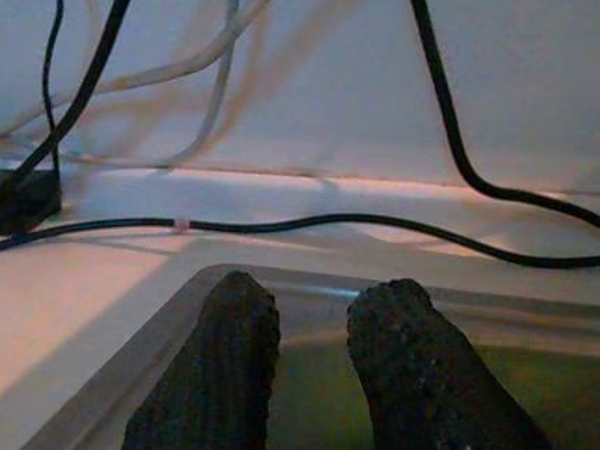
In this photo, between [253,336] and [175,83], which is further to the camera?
[175,83]

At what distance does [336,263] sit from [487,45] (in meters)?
0.140

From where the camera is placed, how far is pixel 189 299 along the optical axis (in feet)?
0.917

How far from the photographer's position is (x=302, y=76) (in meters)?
0.330

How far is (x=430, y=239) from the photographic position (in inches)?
13.20

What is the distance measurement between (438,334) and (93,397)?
17.2cm

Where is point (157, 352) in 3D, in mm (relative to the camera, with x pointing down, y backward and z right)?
(56, -237, -63)

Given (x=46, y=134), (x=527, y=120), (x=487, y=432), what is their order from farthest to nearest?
1. (x=46, y=134)
2. (x=527, y=120)
3. (x=487, y=432)

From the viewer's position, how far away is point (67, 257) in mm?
333

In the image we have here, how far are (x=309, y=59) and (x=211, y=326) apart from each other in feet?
0.878

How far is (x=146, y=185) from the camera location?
1.239ft

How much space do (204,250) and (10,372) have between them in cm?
13.6

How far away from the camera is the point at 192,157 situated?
0.374 m

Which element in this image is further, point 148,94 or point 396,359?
point 148,94

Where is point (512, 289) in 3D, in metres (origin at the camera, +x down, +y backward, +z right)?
(0.034, -0.295, 0.110)

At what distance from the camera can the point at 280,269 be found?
0.311 m

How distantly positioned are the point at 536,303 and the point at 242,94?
202 mm

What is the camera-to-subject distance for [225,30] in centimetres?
29.6

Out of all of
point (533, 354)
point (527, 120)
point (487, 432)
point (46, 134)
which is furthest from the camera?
point (46, 134)

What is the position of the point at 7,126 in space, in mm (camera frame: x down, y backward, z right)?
(-68, -382, -203)

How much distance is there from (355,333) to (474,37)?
9.61 inches

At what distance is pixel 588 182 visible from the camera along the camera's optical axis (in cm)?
31.9

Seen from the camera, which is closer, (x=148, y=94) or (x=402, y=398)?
(x=402, y=398)
